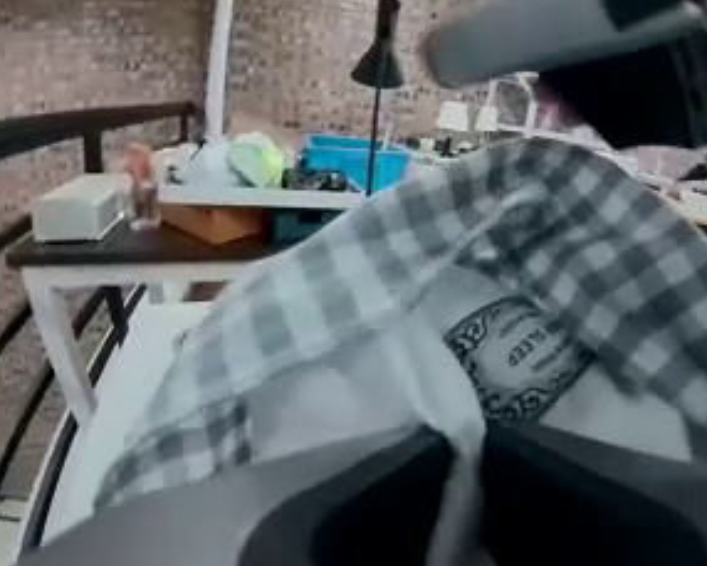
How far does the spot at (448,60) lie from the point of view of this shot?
10.4cm.

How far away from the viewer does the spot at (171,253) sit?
70.4cm.

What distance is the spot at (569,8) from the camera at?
7.4cm.

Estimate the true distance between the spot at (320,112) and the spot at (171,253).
228.3cm.

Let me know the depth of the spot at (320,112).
264.6cm.

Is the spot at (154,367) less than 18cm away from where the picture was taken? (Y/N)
N.

